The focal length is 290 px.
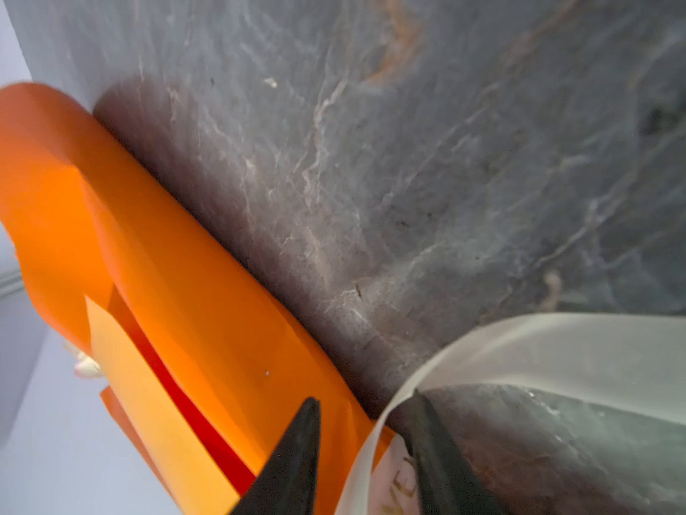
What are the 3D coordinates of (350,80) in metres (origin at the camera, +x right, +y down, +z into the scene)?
(0.002, -0.044, 0.076)

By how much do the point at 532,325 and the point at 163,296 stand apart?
13.7cm

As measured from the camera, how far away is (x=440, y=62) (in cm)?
6.0

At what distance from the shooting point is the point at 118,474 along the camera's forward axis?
25.03 inches

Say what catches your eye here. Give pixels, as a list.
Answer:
- orange wrapping sheet (182, 276)

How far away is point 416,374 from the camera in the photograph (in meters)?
0.108

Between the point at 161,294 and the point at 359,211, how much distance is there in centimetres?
9.3

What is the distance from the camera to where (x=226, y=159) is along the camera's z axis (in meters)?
0.137

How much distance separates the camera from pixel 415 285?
9.3 centimetres

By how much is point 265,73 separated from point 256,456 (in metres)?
0.126

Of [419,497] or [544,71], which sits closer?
[544,71]

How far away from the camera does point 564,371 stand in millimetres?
71

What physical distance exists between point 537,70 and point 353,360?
0.411 feet

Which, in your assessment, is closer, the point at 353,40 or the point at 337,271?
the point at 353,40

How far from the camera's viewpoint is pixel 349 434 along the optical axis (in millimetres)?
121

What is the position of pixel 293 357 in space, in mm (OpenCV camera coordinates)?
(-21, 41, 131)

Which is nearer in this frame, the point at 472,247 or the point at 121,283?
the point at 472,247

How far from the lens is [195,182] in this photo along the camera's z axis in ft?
0.561
